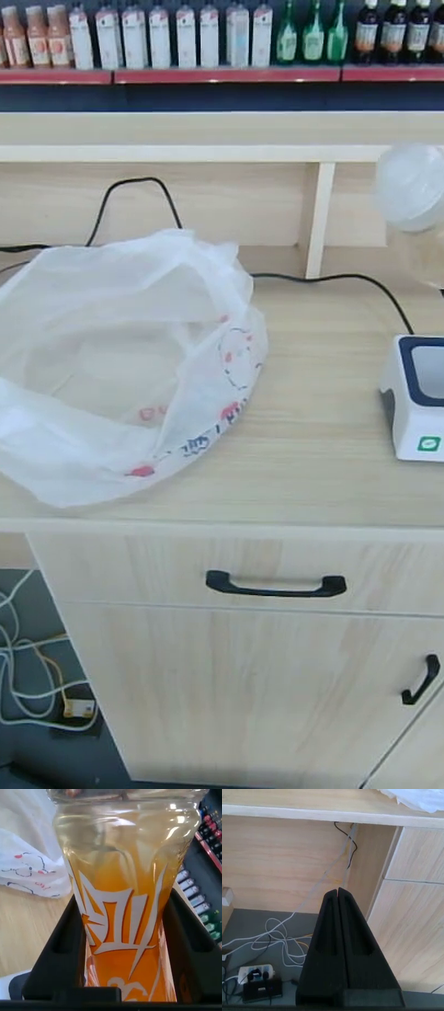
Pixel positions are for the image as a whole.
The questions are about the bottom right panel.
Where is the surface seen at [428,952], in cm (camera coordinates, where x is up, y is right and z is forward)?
(-17.5, 32.1, 69.4)

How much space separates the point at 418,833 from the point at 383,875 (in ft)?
0.37

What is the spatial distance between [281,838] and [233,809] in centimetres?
58.3

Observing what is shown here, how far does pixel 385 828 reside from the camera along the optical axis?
451 millimetres

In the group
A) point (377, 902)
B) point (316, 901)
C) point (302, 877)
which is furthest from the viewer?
point (316, 901)

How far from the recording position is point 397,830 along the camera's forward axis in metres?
0.38

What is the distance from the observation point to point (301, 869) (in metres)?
1.04

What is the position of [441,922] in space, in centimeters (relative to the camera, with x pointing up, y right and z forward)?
(-6.2, 29.4, 56.5)

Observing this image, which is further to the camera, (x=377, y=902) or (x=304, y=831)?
(x=304, y=831)

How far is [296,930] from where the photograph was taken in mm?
1224

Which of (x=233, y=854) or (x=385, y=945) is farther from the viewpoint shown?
(x=233, y=854)

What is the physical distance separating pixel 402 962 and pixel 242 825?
0.86 meters

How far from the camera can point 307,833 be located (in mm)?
887

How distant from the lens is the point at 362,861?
27.49 inches

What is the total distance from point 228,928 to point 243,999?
0.44 metres

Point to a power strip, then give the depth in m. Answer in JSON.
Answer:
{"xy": [255, 972], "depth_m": 1.007}

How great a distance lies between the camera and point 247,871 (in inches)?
41.68

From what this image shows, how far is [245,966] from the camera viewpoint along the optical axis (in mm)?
1061
